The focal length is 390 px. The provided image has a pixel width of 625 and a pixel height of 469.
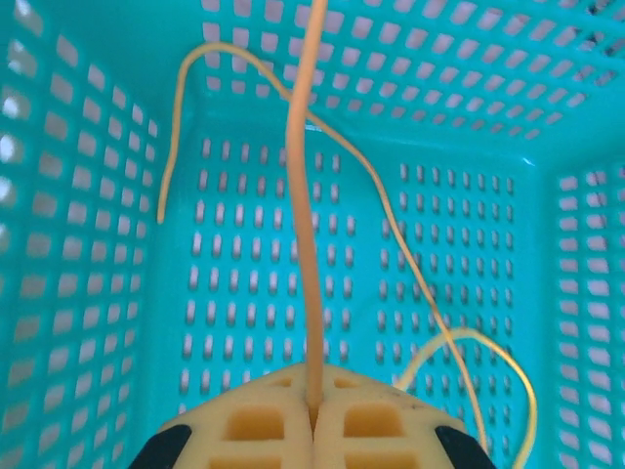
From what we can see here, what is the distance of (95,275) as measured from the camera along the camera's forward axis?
12.7 cm

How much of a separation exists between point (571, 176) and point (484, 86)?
7.5cm

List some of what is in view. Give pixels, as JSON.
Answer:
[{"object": "yellow cable", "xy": [305, 195]}]

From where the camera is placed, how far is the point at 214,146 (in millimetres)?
178

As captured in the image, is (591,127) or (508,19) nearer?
(508,19)

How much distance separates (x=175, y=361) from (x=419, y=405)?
0.127 m

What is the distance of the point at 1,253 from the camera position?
0.288 feet

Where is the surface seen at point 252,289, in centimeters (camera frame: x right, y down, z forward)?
(-2.8, 2.3, 17.6)

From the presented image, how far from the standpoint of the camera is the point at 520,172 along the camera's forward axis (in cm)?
20.8

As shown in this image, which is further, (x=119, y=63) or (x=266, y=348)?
(x=266, y=348)

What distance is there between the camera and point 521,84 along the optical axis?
16.1cm

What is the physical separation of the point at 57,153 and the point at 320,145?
0.115 m

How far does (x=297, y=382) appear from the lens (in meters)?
0.080

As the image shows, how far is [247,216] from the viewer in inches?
7.03

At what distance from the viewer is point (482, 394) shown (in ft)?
0.637

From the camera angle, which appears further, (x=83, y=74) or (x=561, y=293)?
(x=561, y=293)

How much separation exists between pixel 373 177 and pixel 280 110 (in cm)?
5.5

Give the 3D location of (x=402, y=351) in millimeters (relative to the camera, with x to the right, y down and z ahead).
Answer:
(44, 55, 188)
